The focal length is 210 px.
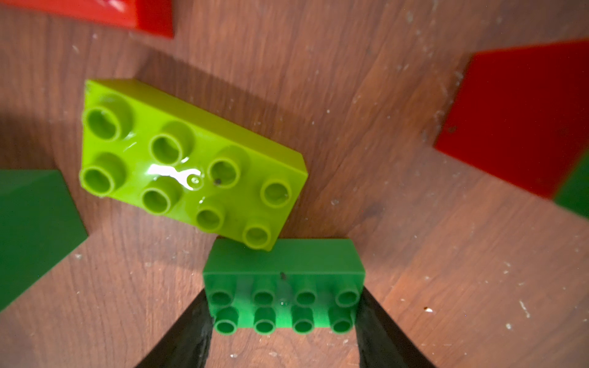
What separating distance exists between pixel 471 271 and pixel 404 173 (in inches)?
2.98

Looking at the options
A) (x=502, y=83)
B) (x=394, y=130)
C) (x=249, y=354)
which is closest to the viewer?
(x=502, y=83)

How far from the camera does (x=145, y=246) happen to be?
9.6 cm

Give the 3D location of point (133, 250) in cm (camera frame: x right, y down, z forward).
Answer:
(-7.0, 3.1, 9.6)

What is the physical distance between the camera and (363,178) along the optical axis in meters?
0.087

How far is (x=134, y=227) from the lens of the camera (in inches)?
3.59

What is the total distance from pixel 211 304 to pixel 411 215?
0.313 ft

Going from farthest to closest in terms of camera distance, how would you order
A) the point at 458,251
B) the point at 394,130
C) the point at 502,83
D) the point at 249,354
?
1. the point at 249,354
2. the point at 458,251
3. the point at 394,130
4. the point at 502,83

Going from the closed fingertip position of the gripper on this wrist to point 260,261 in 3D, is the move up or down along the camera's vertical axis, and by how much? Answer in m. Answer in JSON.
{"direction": "up", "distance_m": 0.020}

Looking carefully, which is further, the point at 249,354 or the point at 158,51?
the point at 249,354

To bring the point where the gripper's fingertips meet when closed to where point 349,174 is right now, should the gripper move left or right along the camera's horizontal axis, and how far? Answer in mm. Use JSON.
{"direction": "right", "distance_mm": 27}

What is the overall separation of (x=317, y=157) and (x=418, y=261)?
7.9cm

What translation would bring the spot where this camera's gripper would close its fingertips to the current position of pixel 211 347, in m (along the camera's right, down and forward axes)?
(-0.046, 0.046, 0.033)

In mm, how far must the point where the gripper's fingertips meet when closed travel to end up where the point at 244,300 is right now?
20

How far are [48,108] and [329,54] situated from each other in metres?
0.097

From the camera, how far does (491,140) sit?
0.059 metres

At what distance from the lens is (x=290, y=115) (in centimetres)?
7.6

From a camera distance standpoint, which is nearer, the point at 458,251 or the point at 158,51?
the point at 158,51

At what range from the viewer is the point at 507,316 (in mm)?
129

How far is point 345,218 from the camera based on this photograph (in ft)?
0.311

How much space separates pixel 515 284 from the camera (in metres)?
0.118

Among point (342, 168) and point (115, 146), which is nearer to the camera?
point (115, 146)

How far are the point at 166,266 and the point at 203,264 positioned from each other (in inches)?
0.70

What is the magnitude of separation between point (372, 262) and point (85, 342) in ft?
0.555

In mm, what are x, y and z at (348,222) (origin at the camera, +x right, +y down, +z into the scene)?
(29, 18, 96)

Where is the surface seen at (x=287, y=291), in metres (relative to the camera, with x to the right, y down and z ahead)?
(0.001, 0.042, 0.084)

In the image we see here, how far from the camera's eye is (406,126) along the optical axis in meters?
0.079
